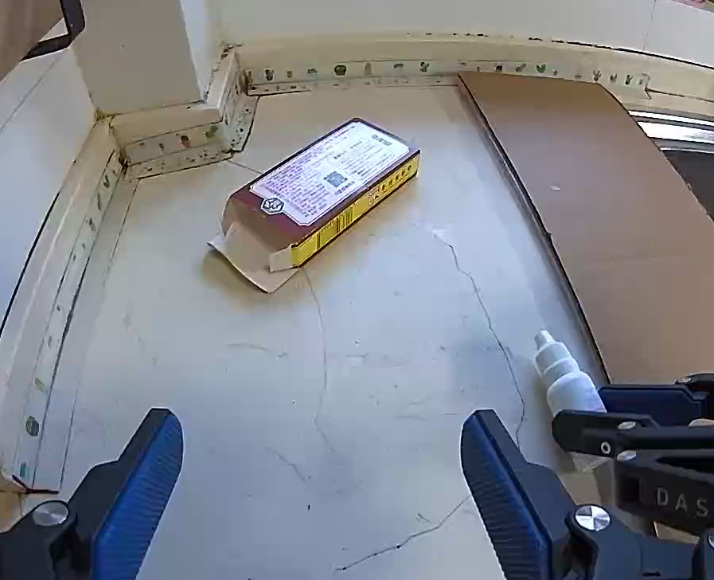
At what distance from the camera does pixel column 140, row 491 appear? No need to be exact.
8 cm
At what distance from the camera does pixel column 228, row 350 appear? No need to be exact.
25 cm
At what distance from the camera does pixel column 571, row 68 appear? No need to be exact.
43 cm
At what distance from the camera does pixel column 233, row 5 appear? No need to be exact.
37 cm
